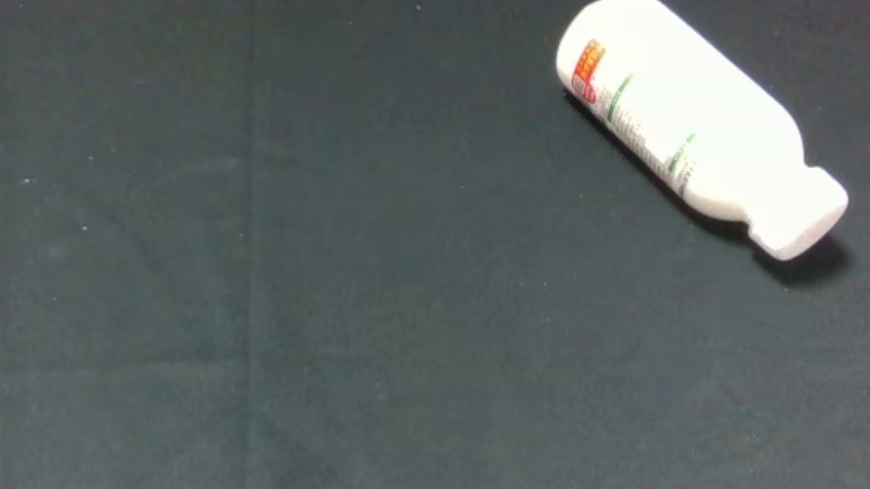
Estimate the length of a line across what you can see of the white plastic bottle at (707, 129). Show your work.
Actual size ~ 15.3 cm
Edges: (579, 16), (824, 233)
Size in pixels = sqrt((824 - 579)**2 + (233 - 16)**2) = 327 px
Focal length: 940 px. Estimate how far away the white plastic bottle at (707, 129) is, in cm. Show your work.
Depth = focal length * actual size / size in pixels = 940 * 15.3 / 327 = 44.0 cm
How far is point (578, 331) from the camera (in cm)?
42.1
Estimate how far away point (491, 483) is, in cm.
38.1
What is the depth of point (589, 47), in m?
0.46
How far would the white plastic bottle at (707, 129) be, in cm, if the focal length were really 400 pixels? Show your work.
Depth = focal length * actual size / size in pixels = 400 * 15.3 / 327 = 18.7 cm
